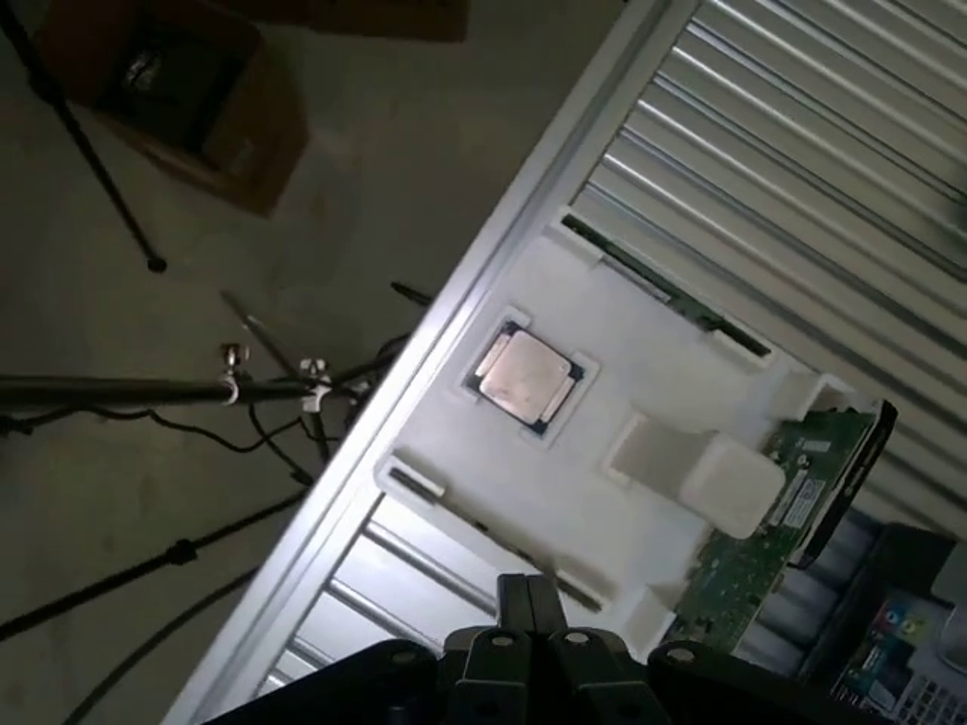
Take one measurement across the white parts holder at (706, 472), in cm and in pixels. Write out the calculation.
Real size ≈ 2.8 cm
Edge pixels: (680, 504), (715, 430)
Size in pixels = √((715 − 680)² + (504 − 430)²) = 82 px
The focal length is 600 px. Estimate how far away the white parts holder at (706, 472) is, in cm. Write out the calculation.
Depth = focal length × real size / size in pixels = 600 × 2.8 / 82 = 20.5 cm
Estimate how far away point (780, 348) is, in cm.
35.4
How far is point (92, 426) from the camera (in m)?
1.206
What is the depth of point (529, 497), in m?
0.339
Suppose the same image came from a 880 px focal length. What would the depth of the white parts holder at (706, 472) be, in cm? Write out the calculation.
Depth = focal length × real size / size in pixels = 880 × 2.8 / 82 = 30.0 cm
